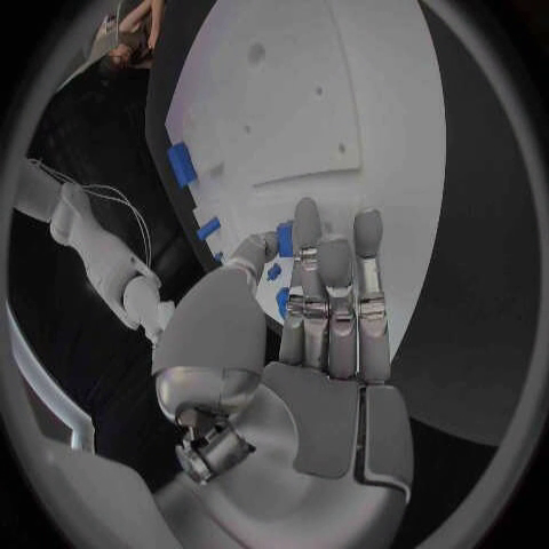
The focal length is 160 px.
Estimate the distance that separates the surface at (231, 227) and the surface at (326, 166). Reply in plain English.

Straight line: 165 millimeters.

Check whether the surface at (262, 172) lies at a greater depth than the surface at (281, 128). Yes or no?

yes

Who's closer to the camera, the surface at (389, 267) or the surface at (212, 195)? Reply in plain English.

That's the surface at (389, 267).

